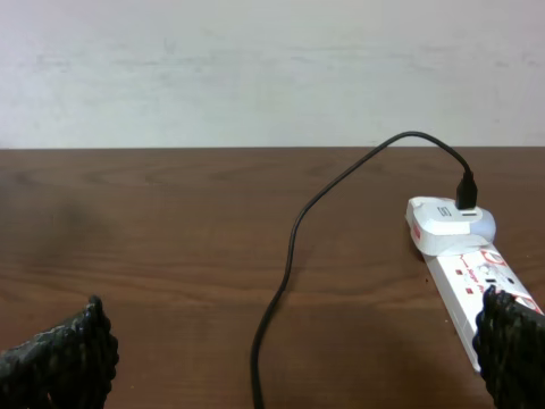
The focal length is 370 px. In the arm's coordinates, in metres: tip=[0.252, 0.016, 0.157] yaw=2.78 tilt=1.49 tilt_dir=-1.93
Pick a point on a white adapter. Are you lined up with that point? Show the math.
White adapter: pixel (453, 233)
Where the gripper would land if lowered straight down: below the picture
Gap right in the picture ≈ 0.140 m
Gap up in the picture ≈ 0.199 m
Picture right, in the arm's axes = (cos(yaw), sin(yaw)) = (cos(2.78), sin(2.78)) = (-0.935, 0.354)
Picture up, in the arm's axes = (-sin(yaw), cos(yaw)) = (-0.354, -0.935)
Move = gap right · picture right + gap up · picture up = 0.140 · (-0.935, 0.354) + 0.199 · (-0.354, -0.935) = (-0.201, -0.137) m
Goal = tip + move = (0.252, 0.016) + (-0.201, -0.137) = (0.051, -0.121) m
Length of the move = √((-0.201)² + (-0.137)²) = 0.243 m
Lined up (within 0.02 m)? 0.243 ≥ 0.02, so no
